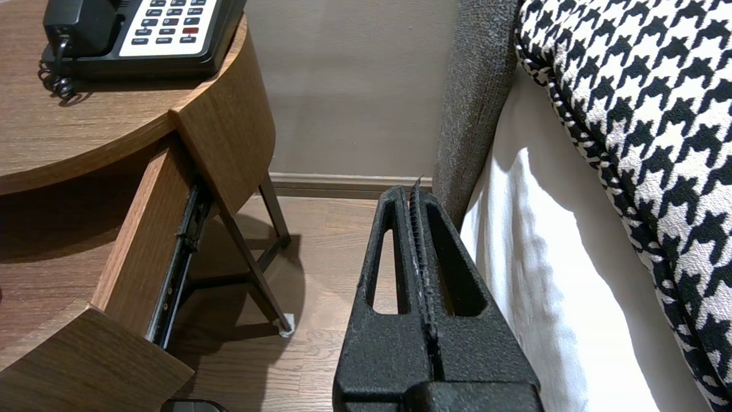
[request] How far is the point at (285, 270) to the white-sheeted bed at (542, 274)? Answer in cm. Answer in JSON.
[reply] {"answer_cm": 76.1}
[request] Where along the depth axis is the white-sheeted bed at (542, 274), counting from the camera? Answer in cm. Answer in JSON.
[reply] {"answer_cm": 27.3}
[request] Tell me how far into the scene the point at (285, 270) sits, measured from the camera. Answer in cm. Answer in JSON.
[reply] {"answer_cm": 94.4}
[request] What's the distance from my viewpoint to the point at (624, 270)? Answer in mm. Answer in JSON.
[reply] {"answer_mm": 224}
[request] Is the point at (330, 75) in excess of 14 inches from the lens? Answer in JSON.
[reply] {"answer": true}
